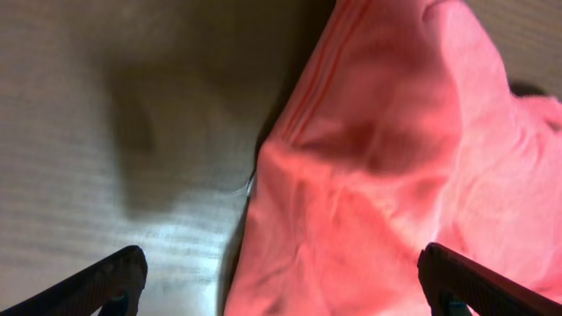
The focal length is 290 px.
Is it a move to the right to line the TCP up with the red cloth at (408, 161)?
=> Yes
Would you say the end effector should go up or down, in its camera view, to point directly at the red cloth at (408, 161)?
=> Up
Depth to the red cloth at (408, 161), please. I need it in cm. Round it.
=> 14 centimeters
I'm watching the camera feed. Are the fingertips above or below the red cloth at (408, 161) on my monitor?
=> Below
